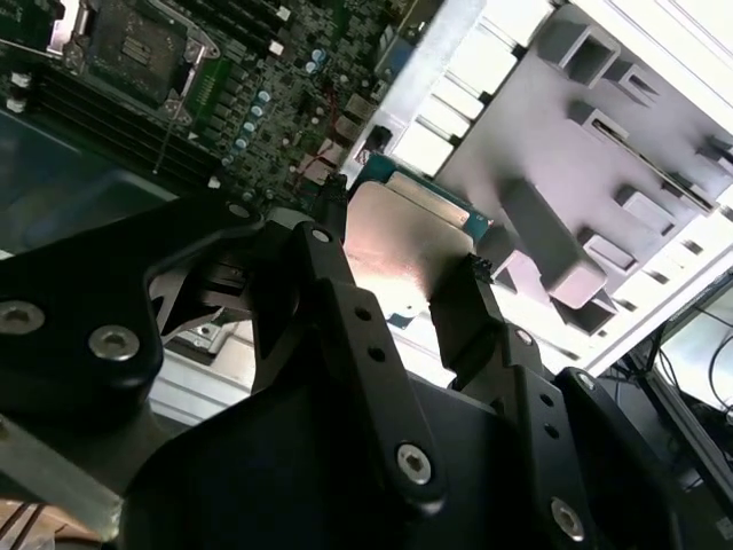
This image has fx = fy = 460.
Question: What's the distance from my viewpoint to the cpu located at (400, 246)? Measure in centimeters.
Answer: 14.6 centimeters from the camera.

Question: How do the spot at pixel (176, 244) and the spot at pixel (551, 103) compare, which is closer to the camera?
Answer: The spot at pixel (176, 244) is closer to the camera.

Question: Is the camera closer to the spot at pixel (132, 224) than to the spot at pixel (668, 93)? Yes or no?
Answer: yes

Question: Work out how far the spot at pixel (107, 158) is from the camera's viewpoint. Measure in centimeters.
Answer: Depth: 36.2 centimeters.

Question: Tell me the distance from the viewpoint to the spot at pixel (81, 148). Measure in centimeters.
Answer: The spot at pixel (81, 148) sits about 35.4 centimeters away.

Question: I want to know how far the spot at pixel (65, 119) is from the camera. Measure in centimeters.
Answer: I'd estimate 34.5 centimeters.

Question: What is the Euclidean distance between the cpu located at (400, 246) and the spot at pixel (65, 119)? Measure in centimeters.
Answer: 33.1 centimeters or so.

Question: Kindly provide the distance between the spot at pixel (81, 148) and the spot at pixel (132, 224). Measure in centimeters.
Answer: It's about 33.4 centimeters.

